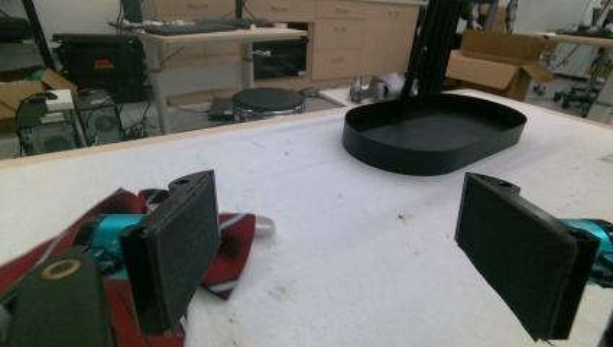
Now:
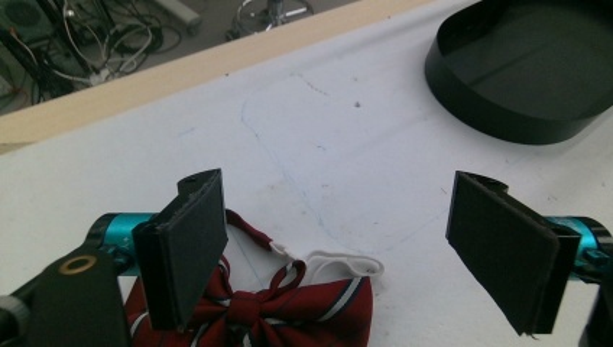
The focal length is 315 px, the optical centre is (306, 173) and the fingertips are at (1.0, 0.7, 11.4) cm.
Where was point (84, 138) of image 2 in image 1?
[74, 160]
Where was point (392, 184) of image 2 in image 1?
[300, 191]
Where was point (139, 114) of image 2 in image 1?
[121, 151]
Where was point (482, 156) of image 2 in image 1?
[375, 180]
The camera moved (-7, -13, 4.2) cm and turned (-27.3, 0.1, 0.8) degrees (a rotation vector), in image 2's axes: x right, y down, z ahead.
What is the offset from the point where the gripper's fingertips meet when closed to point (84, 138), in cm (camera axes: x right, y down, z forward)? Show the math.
Same point in image 1: (74, 160)
Lens distortion: small
Without the rotation = (74, 160) rotated by (27.3, -0.1, -0.8) degrees = (38, -2)
Parallax in y = -2 - 138 = -140 px
Pixels from centre = -2 - 173 = -175 px
Depth = (focal length * move down - pixels from centre * move ahead) / parallax = (315 * (-13) - (-175) * 4.2) / (-140) = (-4095 - (-735)) / (-140) = -3360 / (-140) = 24.0 cm
Right of the camera ~ -17.1 cm
Down from the camera ~ -2.7 cm
Offset = (right, down, depth) - fingertips = (-17.1, -2.7, 24.0) - (1.0, 0.7, 11.4) = (-18.1, -3.4, 12.6) cm
Between the fingers? no
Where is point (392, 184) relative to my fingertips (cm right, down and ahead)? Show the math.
Same point in image 1: (300, 191)
Lens distortion: small
Without the rotation = (300, 191) rotated by (27.3, -0.1, -0.8) degrees = (298, 33)
Parallax in y = 33 - 184 = -151 px
Pixels from centre = 33 - 173 = -140 px
Depth = (focal length * move down - pixels from centre * move ahead) / parallax = (315 * (-13) - (-140) * 4.2) / (-151) = (-4095 - (-588)) / (-151) = -3507 / (-151) = 23.2 cm
Right of the camera = (x - centre x) * depth / focal length = (392 - 306) * 23.2 / 315 = 6.3 cm
Down from the camera = (y - centre y) * depth / focal length = (184 - 173) * 23.2 / 315 = 0.8 cm
Offset = (right, down, depth) - fingertips = (6.3, 0.8, 23.2) - (1.0, 0.7, 11.4) = (5.3, 0.1, 11.8) cm
Between the fingers? no
